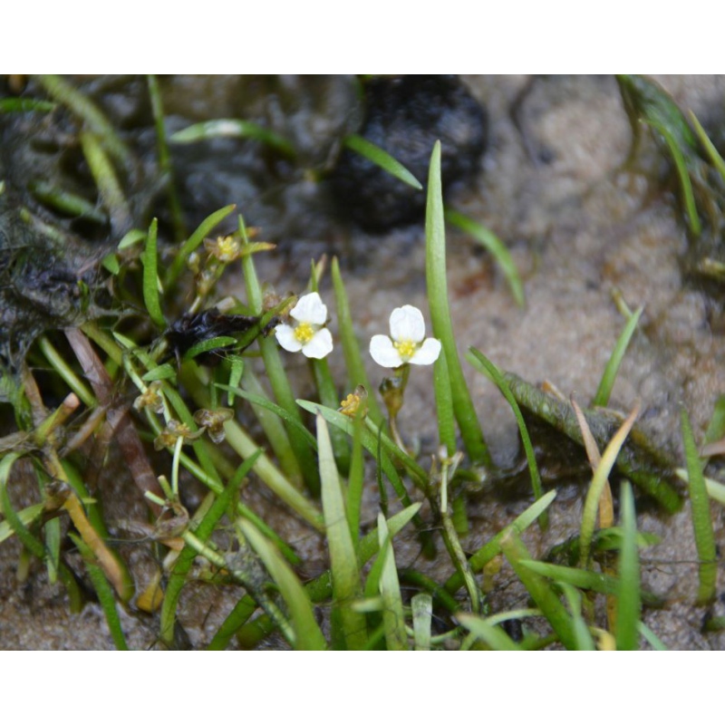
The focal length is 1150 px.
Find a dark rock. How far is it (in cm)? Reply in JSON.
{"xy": [411, 146], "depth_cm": 18.4}
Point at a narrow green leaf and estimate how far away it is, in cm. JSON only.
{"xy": [444, 315], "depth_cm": 16.0}
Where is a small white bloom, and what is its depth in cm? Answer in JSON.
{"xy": [405, 341], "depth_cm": 15.9}
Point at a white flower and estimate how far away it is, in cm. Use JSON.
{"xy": [306, 328], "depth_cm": 16.1}
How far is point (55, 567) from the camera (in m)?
0.160
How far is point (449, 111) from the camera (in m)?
0.184
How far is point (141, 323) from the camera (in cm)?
16.9
